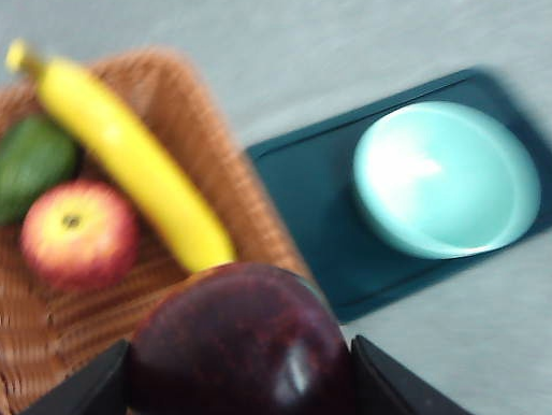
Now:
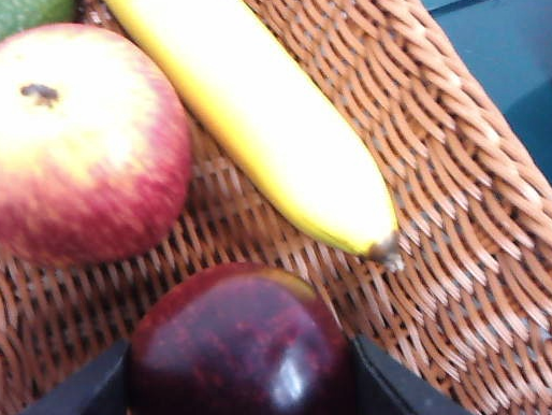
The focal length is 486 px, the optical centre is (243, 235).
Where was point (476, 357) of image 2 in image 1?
hidden
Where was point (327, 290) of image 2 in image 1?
hidden
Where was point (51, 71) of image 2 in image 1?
[75, 209]
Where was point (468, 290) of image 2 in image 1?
hidden
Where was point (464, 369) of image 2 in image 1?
hidden
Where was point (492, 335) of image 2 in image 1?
hidden
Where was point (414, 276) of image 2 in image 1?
hidden
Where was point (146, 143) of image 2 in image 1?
[116, 239]
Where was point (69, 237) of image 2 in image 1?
[81, 280]
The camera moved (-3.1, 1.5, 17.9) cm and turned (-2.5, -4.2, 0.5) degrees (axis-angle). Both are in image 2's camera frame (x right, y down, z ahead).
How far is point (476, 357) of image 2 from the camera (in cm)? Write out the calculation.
In image 1: hidden, so can't triangulate
Depth ≈ 15.6 cm
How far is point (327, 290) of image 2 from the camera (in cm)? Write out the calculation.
In image 1: hidden, so can't triangulate
Depth ≈ 17.8 cm
